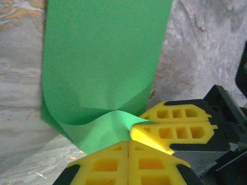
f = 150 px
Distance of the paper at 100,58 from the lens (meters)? 0.100
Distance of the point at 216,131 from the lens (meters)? 0.113
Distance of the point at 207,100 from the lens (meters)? 0.158
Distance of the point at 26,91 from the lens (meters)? 0.074
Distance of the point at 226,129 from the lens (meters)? 0.113
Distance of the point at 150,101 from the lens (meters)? 0.153
